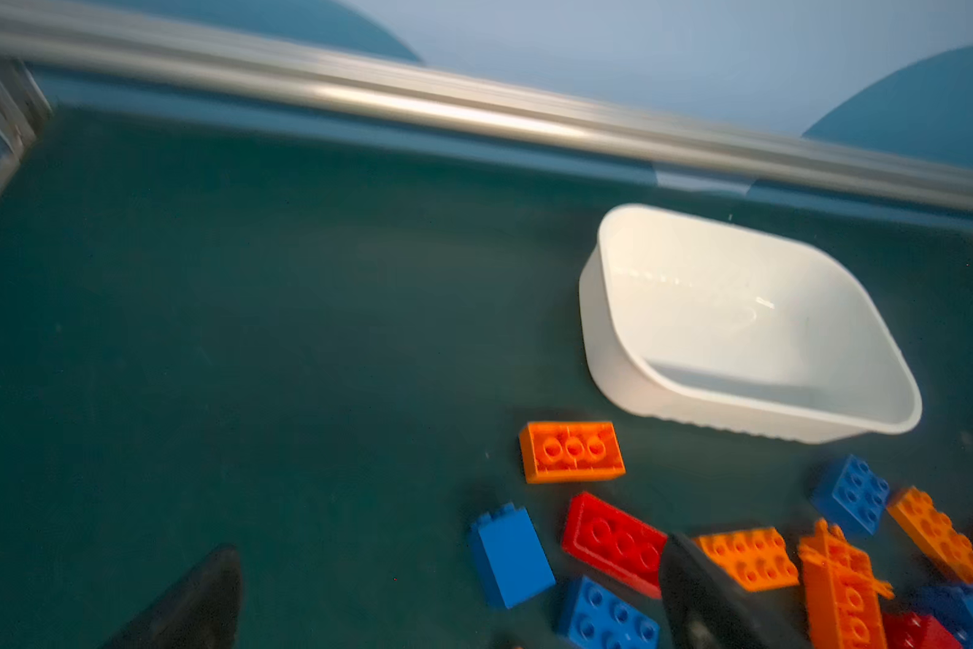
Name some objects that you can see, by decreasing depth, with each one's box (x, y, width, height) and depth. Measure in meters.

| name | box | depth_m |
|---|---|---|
| white plastic container | [579, 205, 342, 238] | 0.372 |
| blue toy brick | [811, 455, 79, 82] | 0.297 |
| orange toy brick | [519, 422, 107, 61] | 0.276 |
| orange toy brick | [694, 528, 105, 64] | 0.272 |
| red toy brick | [562, 492, 105, 107] | 0.252 |
| blue toy brick | [469, 503, 86, 105] | 0.222 |

